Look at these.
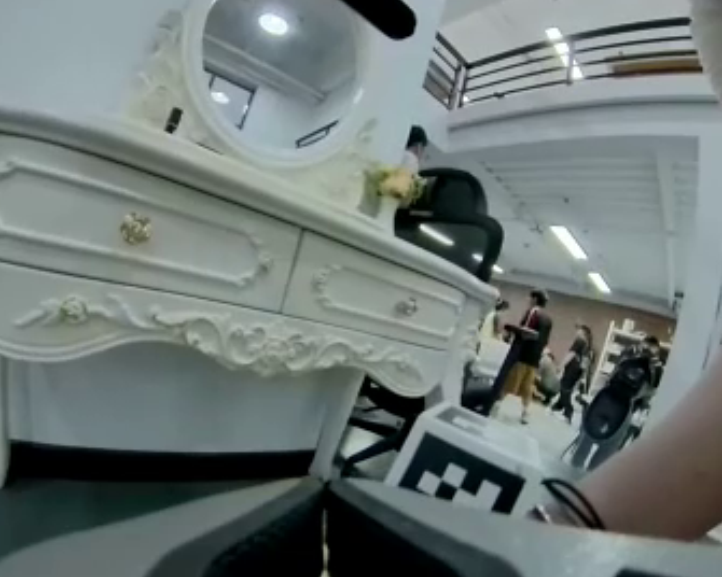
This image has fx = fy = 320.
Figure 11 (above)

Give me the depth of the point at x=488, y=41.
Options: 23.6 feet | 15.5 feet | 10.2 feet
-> 10.2 feet
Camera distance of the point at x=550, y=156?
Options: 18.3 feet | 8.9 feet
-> 8.9 feet
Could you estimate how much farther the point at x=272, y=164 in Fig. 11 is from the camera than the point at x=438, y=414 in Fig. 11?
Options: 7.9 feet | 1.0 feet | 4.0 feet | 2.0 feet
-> 2.0 feet
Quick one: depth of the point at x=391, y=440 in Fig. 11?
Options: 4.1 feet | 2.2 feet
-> 4.1 feet
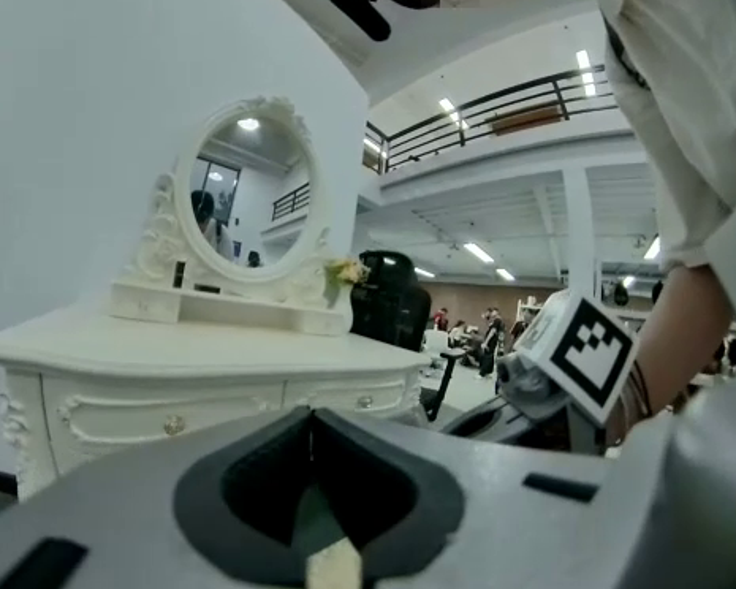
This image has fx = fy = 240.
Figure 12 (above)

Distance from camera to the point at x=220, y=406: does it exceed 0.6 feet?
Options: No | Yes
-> Yes
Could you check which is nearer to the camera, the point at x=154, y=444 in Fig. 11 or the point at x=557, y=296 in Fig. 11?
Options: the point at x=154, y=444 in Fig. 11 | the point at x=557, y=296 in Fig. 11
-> the point at x=154, y=444 in Fig. 11
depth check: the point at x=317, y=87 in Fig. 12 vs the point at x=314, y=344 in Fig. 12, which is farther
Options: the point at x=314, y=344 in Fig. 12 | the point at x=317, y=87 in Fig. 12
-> the point at x=317, y=87 in Fig. 12
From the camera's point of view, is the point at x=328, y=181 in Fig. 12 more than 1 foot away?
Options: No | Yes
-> Yes
